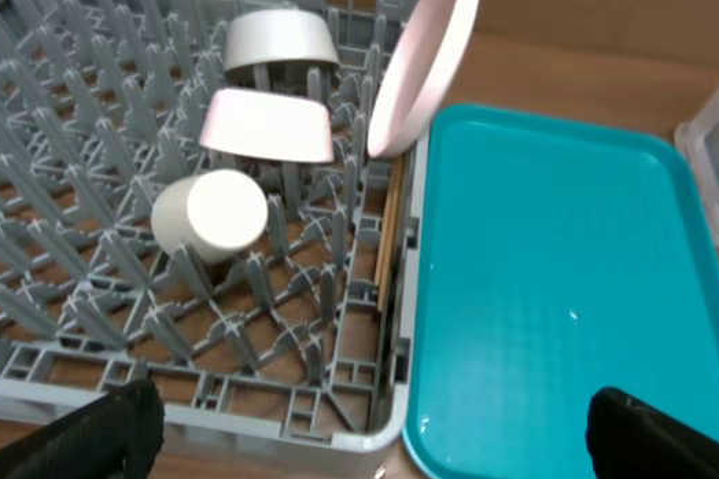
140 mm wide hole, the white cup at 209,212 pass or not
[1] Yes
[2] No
1
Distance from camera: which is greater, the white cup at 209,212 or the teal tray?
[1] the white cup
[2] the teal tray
2
